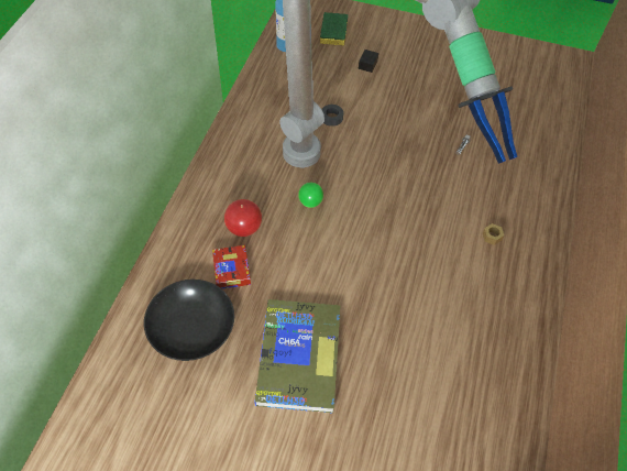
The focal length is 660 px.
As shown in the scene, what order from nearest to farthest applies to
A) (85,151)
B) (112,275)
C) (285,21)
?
(285,21) < (85,151) < (112,275)

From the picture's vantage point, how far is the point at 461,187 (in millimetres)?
1552

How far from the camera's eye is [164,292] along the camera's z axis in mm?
1336

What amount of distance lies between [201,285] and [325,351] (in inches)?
11.33

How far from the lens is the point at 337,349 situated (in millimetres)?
1290

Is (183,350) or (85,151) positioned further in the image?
(85,151)

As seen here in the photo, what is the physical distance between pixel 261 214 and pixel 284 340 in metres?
0.296

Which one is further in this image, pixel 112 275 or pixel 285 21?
pixel 112 275

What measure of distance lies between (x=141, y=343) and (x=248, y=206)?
1.182 ft

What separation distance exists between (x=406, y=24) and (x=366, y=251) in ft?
2.543

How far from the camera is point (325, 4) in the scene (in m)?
1.914

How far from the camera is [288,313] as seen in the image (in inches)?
52.41

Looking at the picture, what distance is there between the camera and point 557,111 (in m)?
1.697

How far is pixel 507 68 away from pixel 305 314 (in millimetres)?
926

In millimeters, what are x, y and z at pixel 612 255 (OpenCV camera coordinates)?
(518, 35, 1157)

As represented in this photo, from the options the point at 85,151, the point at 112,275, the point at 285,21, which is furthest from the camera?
the point at 112,275

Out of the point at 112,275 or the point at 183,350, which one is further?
the point at 112,275

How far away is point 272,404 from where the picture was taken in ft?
4.059

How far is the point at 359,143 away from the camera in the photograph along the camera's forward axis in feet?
5.315

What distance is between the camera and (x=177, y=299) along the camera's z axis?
1.352 metres

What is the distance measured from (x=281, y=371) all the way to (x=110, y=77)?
86.6 centimetres

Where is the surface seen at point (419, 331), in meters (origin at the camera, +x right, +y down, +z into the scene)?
(0.215, 0.195, 1.343)

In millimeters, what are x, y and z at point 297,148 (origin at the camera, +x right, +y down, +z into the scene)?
(-37, -204, 1541)
